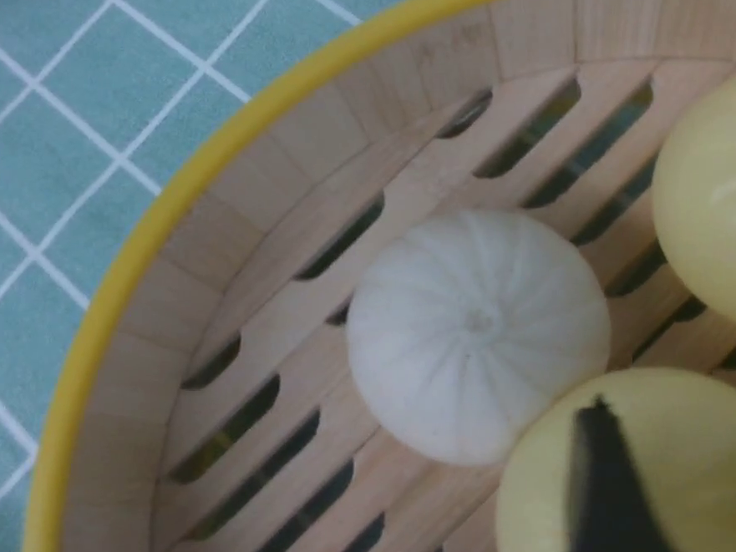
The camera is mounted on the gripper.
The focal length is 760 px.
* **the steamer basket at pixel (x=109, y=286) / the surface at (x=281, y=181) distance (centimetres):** 4.5
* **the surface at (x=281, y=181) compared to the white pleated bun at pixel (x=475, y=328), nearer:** white pleated bun at pixel (x=475, y=328)
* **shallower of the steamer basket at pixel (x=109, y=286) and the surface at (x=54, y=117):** steamer basket at pixel (x=109, y=286)
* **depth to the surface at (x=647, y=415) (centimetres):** 12.0
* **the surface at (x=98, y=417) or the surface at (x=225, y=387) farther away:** surface at (x=225, y=387)
